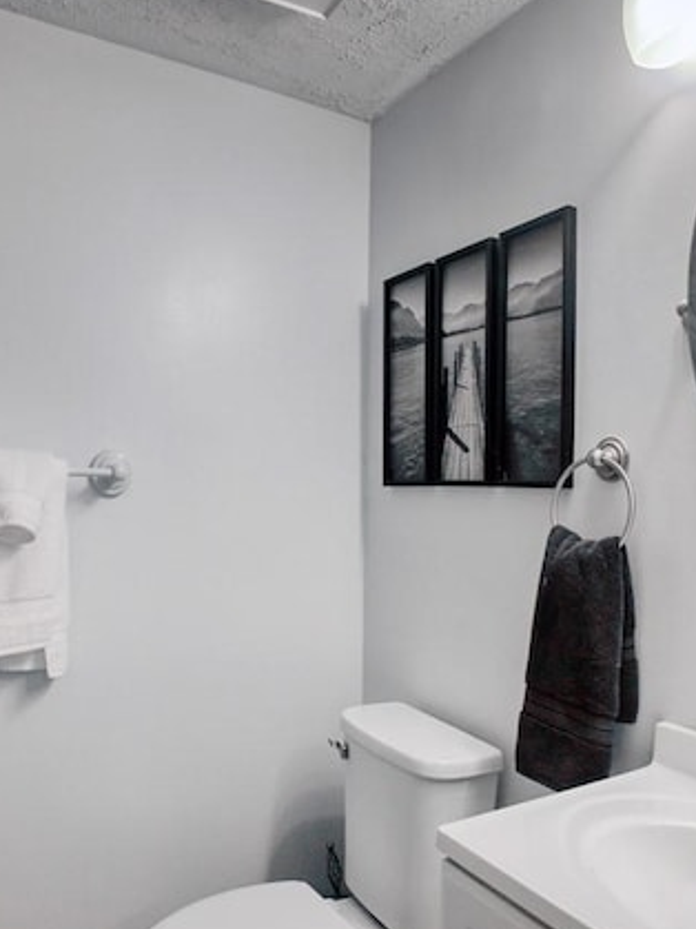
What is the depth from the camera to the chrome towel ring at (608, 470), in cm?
122.9
